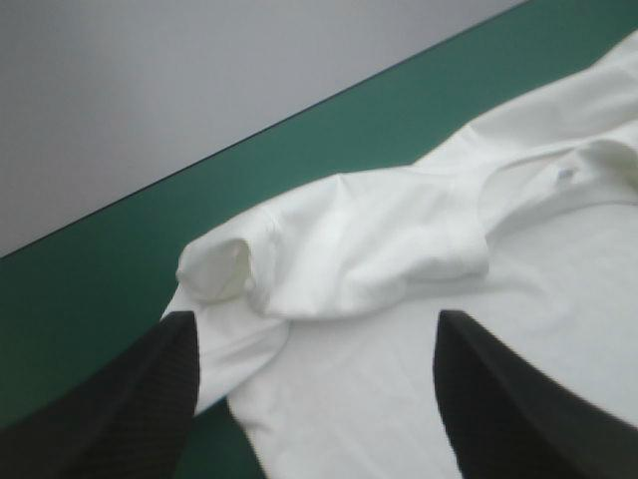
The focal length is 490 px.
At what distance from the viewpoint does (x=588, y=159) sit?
0.384 meters

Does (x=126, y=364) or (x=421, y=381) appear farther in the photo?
(x=421, y=381)

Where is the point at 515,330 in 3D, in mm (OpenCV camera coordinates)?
(139, 80, 343)

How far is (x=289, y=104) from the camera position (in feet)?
1.461

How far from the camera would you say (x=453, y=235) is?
1.141 feet

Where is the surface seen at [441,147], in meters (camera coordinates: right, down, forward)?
(0.104, -0.056, 0.407)

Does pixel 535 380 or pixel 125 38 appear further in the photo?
pixel 125 38

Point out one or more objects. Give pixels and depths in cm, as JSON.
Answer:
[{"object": "sleeve", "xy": [329, 254], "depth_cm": 34.8}]

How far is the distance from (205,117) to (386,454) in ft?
1.005

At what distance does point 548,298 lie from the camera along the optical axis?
1.152 feet

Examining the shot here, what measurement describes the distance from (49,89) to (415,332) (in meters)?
0.393

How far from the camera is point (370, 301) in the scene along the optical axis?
341 mm

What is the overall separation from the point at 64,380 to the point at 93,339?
31 mm

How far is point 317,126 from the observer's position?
43.1 cm

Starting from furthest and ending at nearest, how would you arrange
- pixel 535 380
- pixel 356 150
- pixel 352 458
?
pixel 356 150, pixel 352 458, pixel 535 380

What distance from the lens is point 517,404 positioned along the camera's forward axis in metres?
0.077

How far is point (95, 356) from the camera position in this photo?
1.149 ft

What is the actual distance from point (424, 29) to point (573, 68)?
0.457ft
